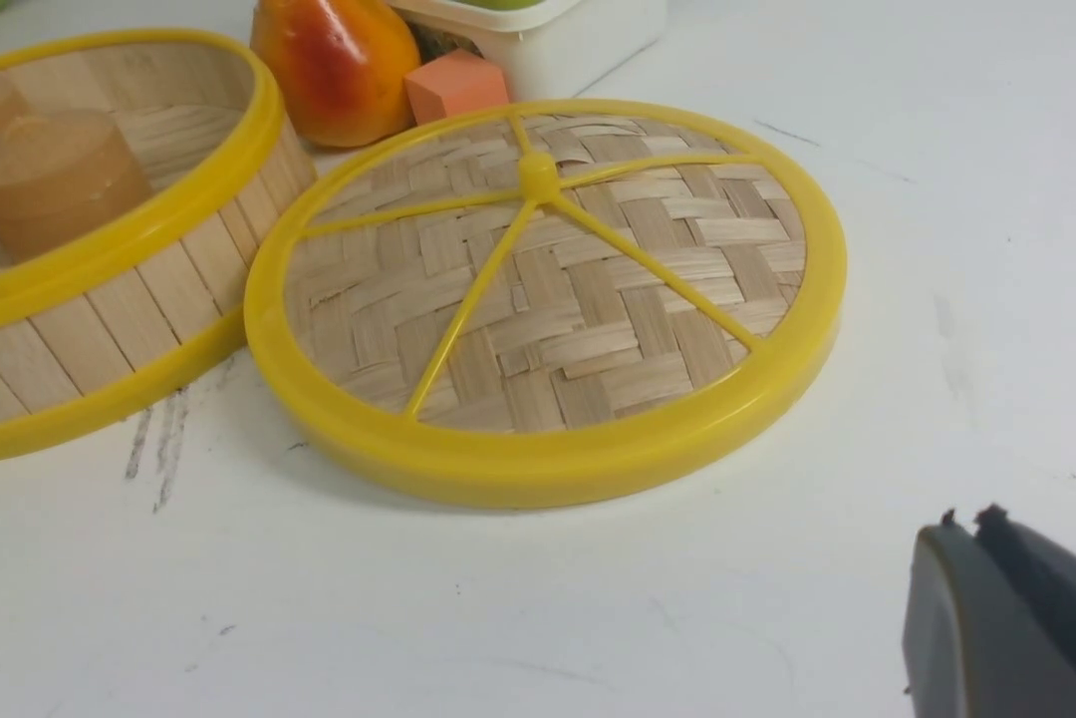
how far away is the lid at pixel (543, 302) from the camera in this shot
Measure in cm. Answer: 29.8 cm
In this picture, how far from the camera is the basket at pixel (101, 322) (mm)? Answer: 321 mm
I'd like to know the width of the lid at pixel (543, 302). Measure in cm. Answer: 20.7 cm
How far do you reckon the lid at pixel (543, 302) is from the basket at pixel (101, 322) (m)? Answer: 0.159 m
